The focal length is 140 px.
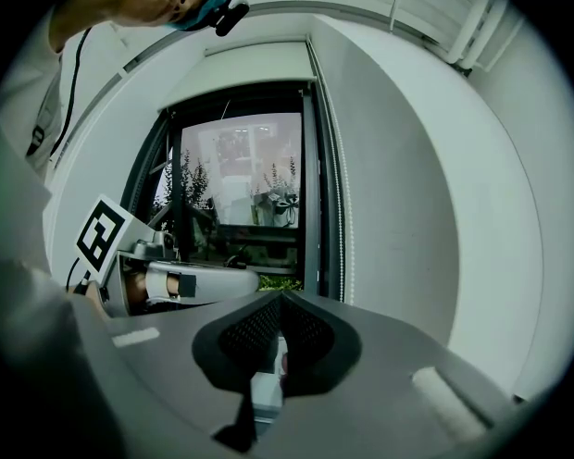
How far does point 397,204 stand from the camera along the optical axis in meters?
0.13

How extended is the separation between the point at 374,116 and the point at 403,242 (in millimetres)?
172

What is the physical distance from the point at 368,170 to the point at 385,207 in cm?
7.3

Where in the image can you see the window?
(238, 190)

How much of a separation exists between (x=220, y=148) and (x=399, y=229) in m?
0.69

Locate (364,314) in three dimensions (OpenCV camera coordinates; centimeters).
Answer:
(4.1, 4.6, 6.4)

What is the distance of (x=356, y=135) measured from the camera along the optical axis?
20.6 cm

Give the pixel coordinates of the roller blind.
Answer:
[247,68]

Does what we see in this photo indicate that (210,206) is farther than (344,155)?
Yes

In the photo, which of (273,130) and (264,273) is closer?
(273,130)

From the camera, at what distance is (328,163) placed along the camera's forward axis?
0.31 metres

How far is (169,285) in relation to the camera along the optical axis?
0.297 feet

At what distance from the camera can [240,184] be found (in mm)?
578

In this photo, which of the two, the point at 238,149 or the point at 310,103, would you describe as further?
the point at 238,149

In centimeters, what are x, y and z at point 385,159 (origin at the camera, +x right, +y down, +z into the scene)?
(12.0, -8.4, 13.9)

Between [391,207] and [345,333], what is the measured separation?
0.14 m

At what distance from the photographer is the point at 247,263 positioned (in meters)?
0.67

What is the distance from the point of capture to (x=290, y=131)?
516mm

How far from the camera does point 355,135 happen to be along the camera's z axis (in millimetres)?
213
